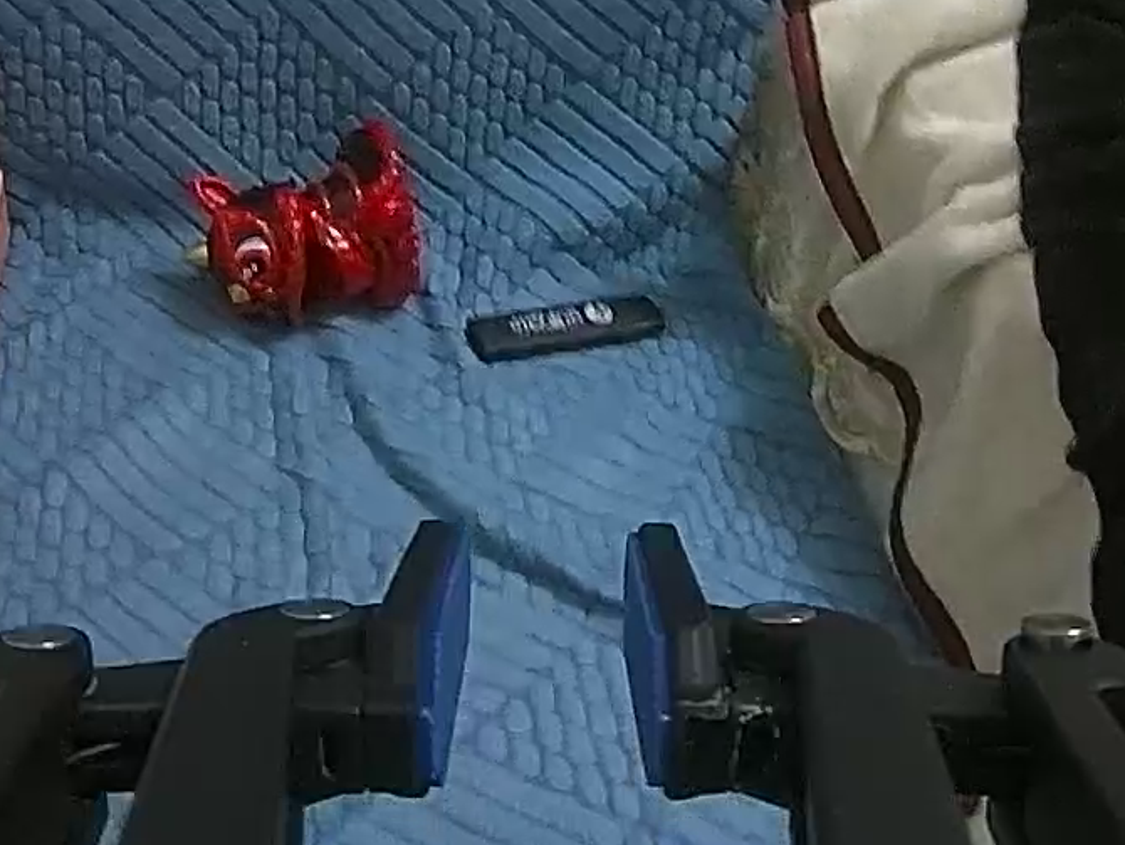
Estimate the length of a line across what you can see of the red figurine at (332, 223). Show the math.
Real span ≈ 9.4 cm
Endpoints: (190, 253), (415, 206)
Span in the image = √((415 - 190)² + (253 - 206)²) = 230 px
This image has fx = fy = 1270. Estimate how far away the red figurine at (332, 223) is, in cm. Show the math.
Distance = focal length × real span / span in the image = 1270 × 9.4 / 230 = 51.9 cm
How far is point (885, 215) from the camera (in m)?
0.486
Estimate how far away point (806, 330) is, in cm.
54.0
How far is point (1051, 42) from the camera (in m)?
0.454
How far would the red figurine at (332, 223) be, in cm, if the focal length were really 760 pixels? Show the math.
Distance = focal length × real span / span in the image = 760 × 9.4 / 230 = 31.1 cm
